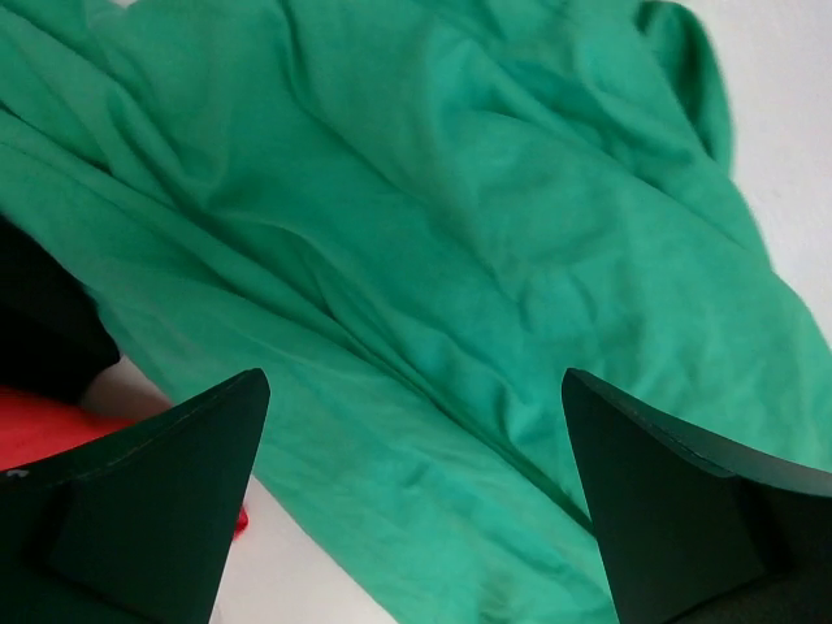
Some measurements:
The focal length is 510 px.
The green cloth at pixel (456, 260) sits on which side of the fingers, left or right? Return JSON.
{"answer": "right"}
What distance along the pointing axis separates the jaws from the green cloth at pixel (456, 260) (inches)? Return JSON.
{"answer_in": 2.5}
